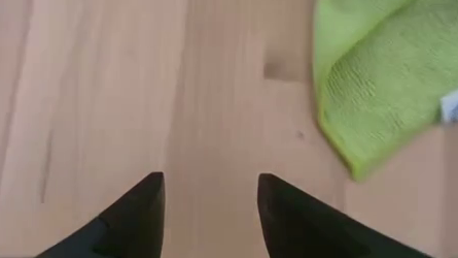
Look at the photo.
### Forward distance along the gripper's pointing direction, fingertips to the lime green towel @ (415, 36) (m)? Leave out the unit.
0.088

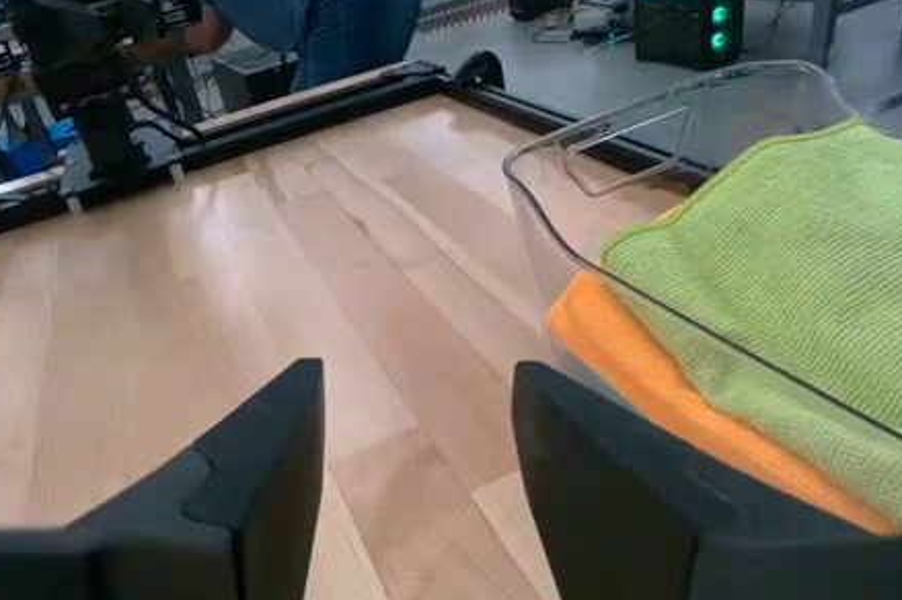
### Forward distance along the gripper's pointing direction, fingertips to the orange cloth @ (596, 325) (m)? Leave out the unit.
0.170

